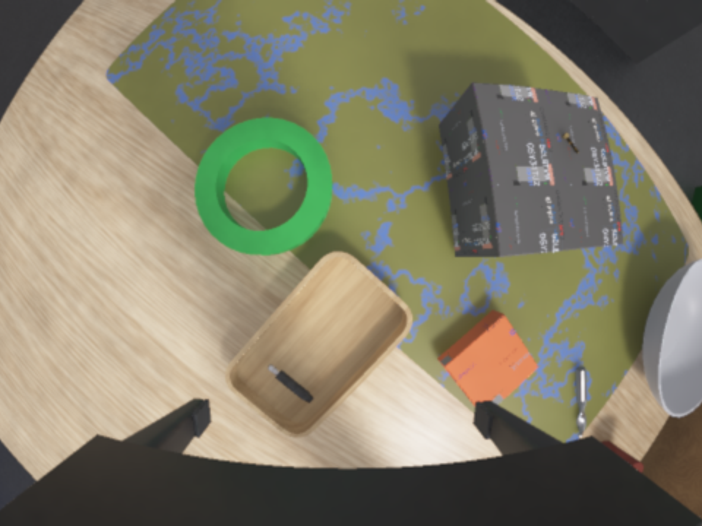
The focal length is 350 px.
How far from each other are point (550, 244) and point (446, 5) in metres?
0.279

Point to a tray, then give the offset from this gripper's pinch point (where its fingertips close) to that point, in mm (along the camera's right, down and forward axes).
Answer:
(319, 344), offset (-24, 12, 172)

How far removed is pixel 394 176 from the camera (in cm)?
29.5

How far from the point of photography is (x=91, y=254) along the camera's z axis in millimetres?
283

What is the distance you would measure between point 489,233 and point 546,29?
49.09 inches

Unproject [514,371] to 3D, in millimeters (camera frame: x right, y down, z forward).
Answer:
(146, 97, 278)

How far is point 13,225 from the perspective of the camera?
27.5cm

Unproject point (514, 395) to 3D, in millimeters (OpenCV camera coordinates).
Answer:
(163, 130, 304)

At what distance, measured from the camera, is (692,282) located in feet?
0.958

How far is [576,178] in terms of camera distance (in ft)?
0.700

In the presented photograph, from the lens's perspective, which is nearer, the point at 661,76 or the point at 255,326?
the point at 255,326

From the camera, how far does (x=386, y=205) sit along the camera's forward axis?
295mm

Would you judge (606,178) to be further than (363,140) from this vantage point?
No

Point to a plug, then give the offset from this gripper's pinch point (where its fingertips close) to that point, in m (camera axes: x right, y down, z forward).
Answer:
(291, 383), offset (-0.047, 0.046, 0.163)

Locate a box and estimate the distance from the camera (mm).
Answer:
[489,360], 276 mm

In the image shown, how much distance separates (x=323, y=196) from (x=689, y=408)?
1.615 ft

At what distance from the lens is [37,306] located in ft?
0.916

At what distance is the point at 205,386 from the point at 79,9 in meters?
0.507

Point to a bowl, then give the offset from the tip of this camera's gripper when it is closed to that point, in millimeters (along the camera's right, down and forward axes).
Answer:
(688,336), offset (459, 41, 188)

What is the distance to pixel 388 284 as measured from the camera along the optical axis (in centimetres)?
29.6

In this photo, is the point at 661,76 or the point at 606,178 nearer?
the point at 606,178
